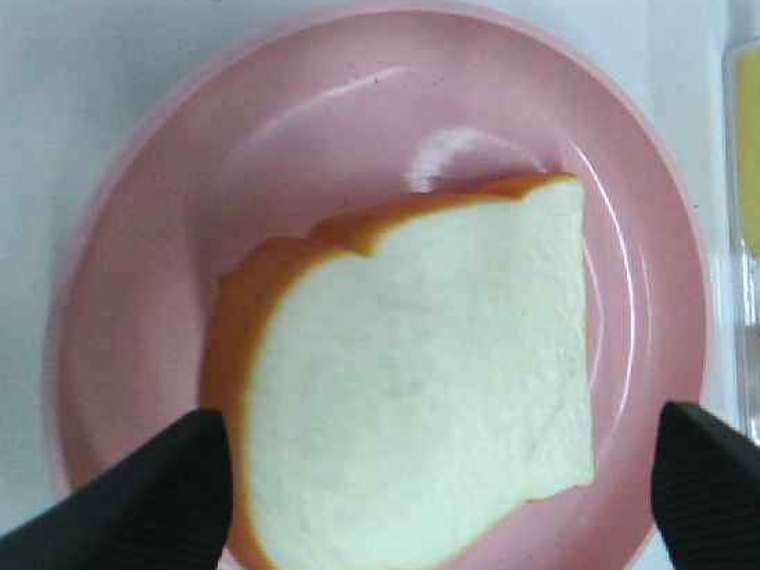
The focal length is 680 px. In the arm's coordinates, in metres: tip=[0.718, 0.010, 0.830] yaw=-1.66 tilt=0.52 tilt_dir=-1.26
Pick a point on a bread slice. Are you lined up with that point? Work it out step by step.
Bread slice: pixel (395, 375)
Where the gripper would land: (345, 378)
Offset right in the picture ≈ 0.014 m
Offset up in the picture ≈ -0.001 m
Picture right, in the arm's axes = (cos(yaw), sin(yaw)) = (cos(-1.66), sin(-1.66)) = (-0.089, -0.996)
Picture up, in the arm's axes = (-sin(yaw), cos(yaw)) = (0.996, -0.089)
Move = offset right * picture right + offset up * picture up = 0.014 * (-0.089, -0.996) + (-0.001) * (0.996, -0.089) = (-0.002, -0.014) m
Target = tip + move = (0.718, 0.010) + (-0.002, -0.014) = (0.716, -0.004) m
Length of the move = sqrt((-0.002)^2 + (-0.014)^2) = 0.014 m
Lined up (within 0.02 m)? 0.014 < 0.02, so yes
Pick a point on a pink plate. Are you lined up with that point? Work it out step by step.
Pink plate: pixel (365, 103)
Where the gripper would land: (345, 378)
Offset right in the picture ≈ 0.025 m
Offset up in the picture ≈ 0.068 m
Picture right, in the arm's axes = (cos(yaw), sin(yaw)) = (cos(-1.66), sin(-1.66)) = (-0.089, -0.996)
Picture up, in the arm's axes = (-sin(yaw), cos(yaw)) = (0.996, -0.089)
Move = offset right * picture right + offset up * picture up = 0.025 * (-0.089, -0.996) + 0.068 * (0.996, -0.089) = (0.066, -0.031) m
Target = tip + move = (0.718, 0.010) + (0.066, -0.031) = (0.784, -0.021) m
Length of the move = sqrt(0.066^2 + (-0.031)^2) = 0.073 m
Lined up (within 0.02 m)? 0.073 >= 0.02, so no
